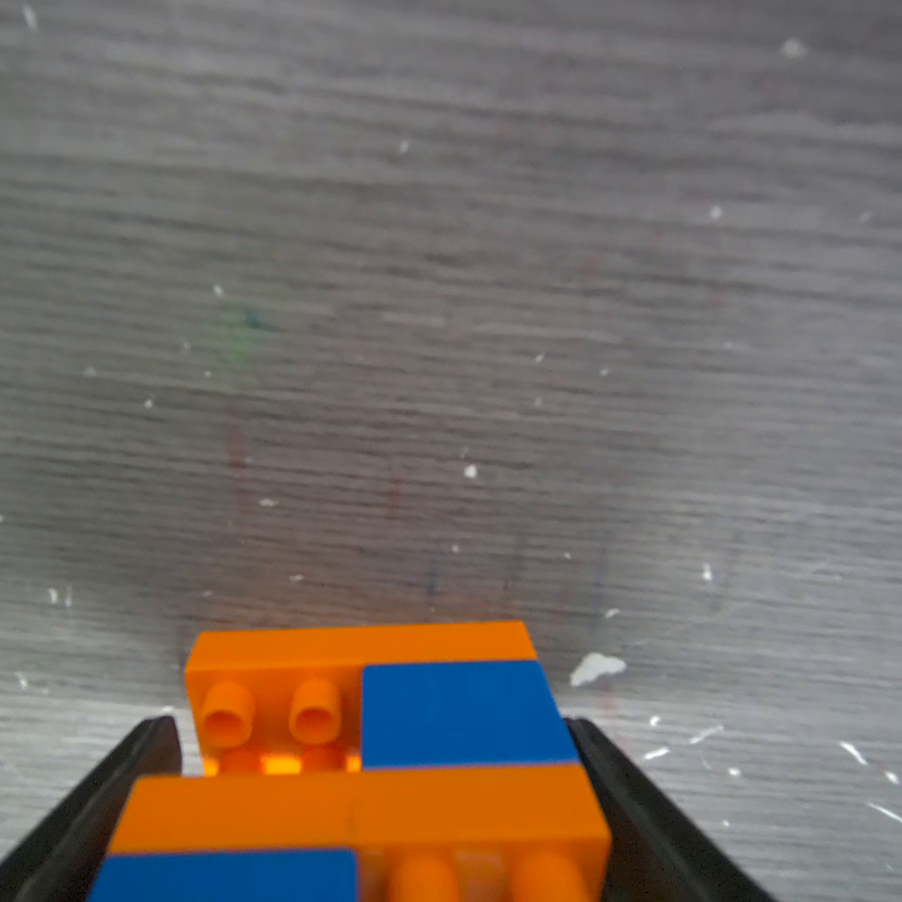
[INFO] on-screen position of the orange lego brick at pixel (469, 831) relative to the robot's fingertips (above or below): below
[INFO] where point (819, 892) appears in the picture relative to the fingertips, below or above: below
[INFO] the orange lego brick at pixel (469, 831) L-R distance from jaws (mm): right: 11
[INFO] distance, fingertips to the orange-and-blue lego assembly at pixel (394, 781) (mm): 26
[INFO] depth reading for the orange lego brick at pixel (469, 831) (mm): 65
